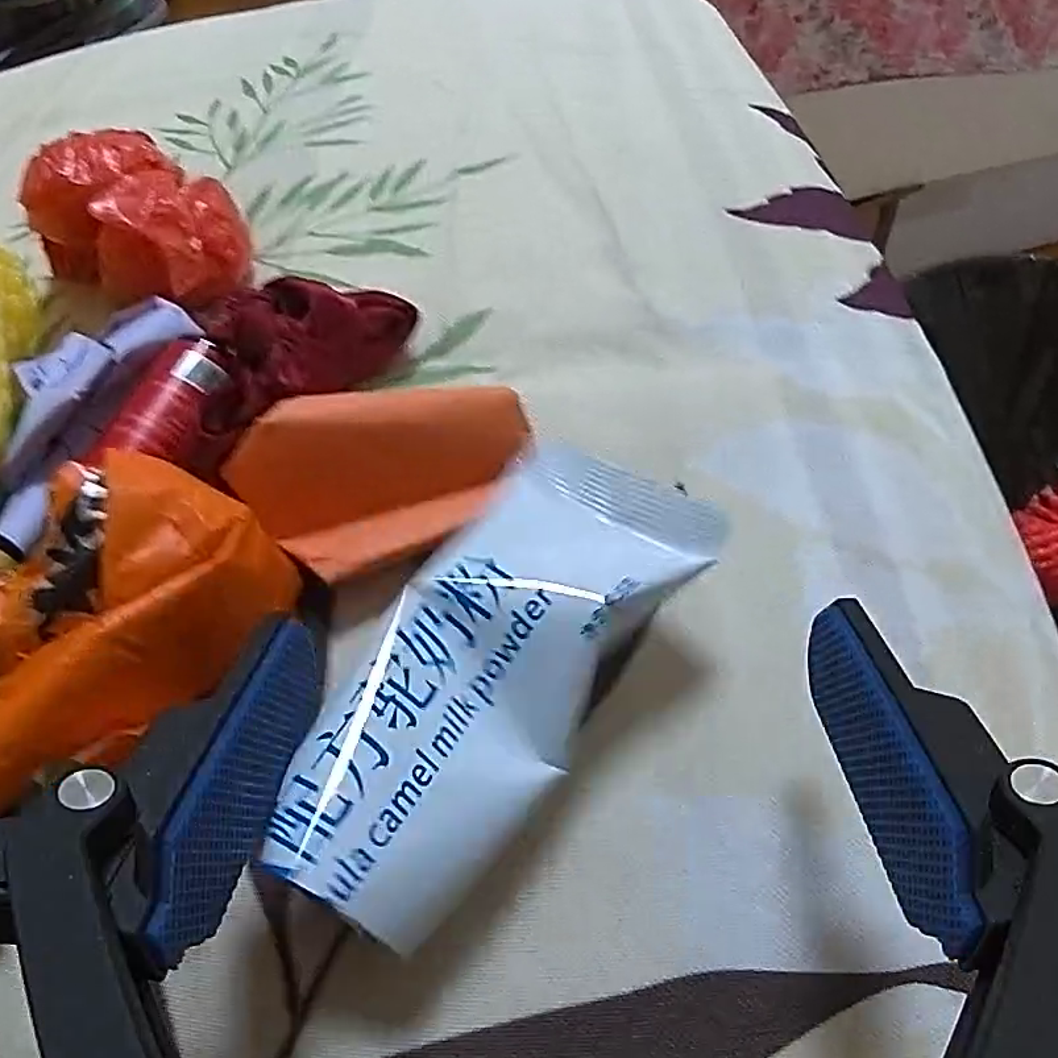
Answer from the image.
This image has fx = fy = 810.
**For a two-finger grasp, how wide is the white milk powder pouch near (471,691) (cm)? Leave out the unit. (Use "n/a" if it's out of view.)**
3

**Say the depth of the orange wrapper near (128,605). Use cm. Leave out the unit. (Use "n/a" if it's out of view.)**
10

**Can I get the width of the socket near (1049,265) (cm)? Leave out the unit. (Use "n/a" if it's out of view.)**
n/a

